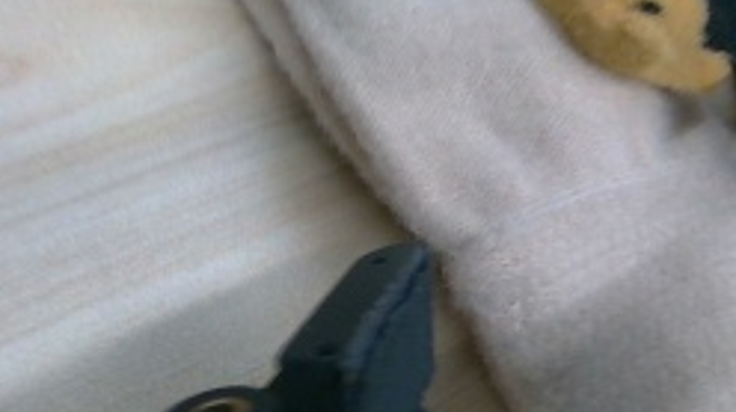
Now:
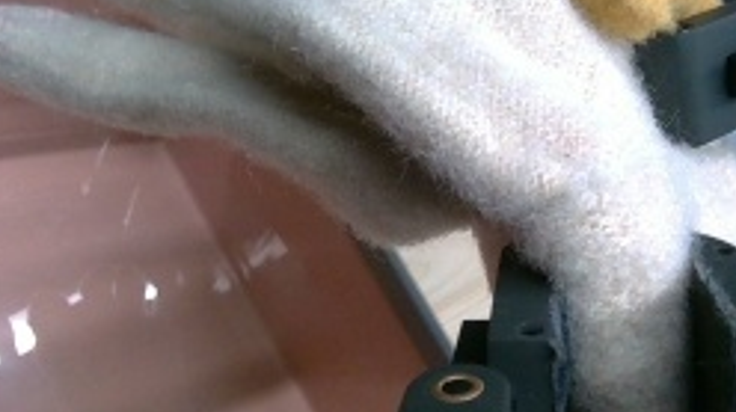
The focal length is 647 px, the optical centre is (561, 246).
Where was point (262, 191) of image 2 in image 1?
out of view
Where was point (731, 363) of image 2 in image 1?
on the gripper
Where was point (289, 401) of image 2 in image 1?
out of view
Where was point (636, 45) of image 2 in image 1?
moved
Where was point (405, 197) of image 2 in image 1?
moved
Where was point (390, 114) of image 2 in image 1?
moved
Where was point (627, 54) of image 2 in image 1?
moved
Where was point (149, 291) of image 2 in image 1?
out of view
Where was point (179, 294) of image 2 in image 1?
out of view
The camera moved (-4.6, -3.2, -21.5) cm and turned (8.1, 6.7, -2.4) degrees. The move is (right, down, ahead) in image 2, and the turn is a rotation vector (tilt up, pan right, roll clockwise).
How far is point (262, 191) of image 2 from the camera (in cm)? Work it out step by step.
Same point in image 1: out of view, so can't triangulate
Estimated depth ≈ 23.4 cm
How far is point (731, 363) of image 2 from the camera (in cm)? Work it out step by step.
Same point in image 1: it moves with the camera, so can't triangulate
Estimated depth ≈ 7.5 cm
